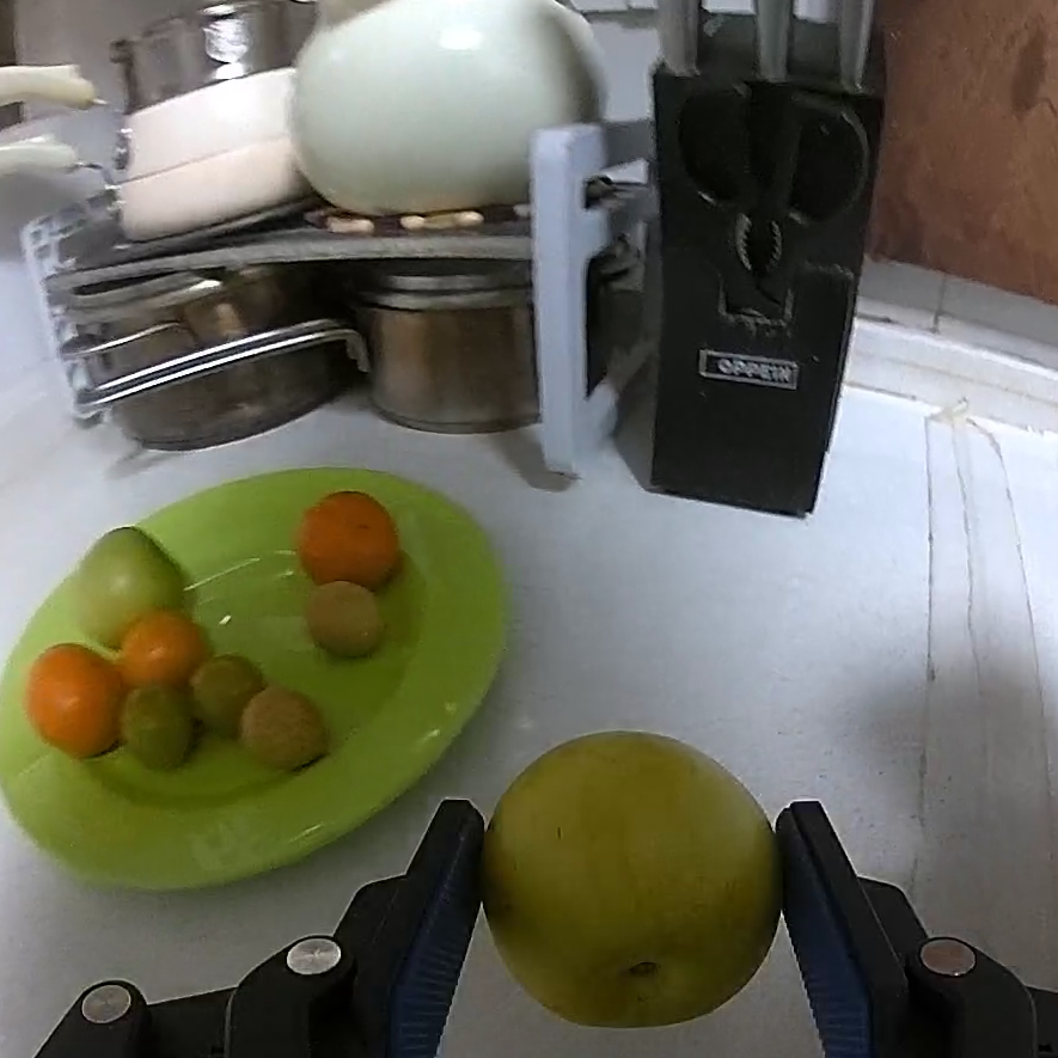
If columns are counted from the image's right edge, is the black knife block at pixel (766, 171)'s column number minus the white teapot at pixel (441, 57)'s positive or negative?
negative
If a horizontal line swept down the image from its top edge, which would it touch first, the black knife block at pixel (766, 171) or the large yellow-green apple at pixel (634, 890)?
the black knife block
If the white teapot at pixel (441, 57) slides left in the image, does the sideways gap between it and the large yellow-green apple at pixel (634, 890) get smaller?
no
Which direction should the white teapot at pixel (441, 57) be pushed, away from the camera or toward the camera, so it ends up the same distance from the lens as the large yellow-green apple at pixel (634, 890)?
toward the camera
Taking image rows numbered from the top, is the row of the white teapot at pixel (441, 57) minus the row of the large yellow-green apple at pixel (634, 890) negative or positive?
negative
